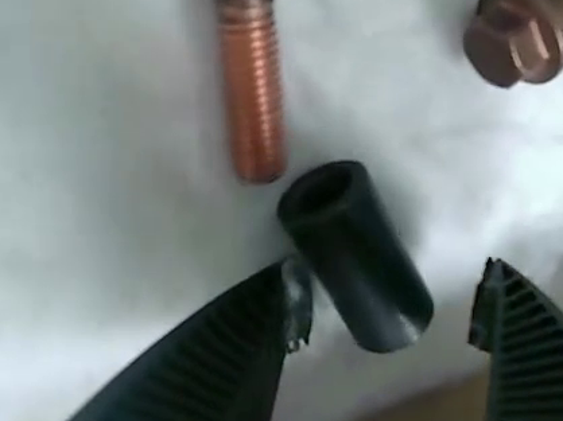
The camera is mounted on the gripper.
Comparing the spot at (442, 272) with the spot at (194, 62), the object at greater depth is the spot at (442, 272).
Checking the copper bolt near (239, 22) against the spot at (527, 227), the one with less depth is the copper bolt near (239, 22).
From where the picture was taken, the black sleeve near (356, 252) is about 110mm away.
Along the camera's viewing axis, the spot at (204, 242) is 118mm out.
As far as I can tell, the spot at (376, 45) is 114mm from the camera.
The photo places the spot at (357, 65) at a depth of 114mm.
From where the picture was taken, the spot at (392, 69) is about 116mm away.
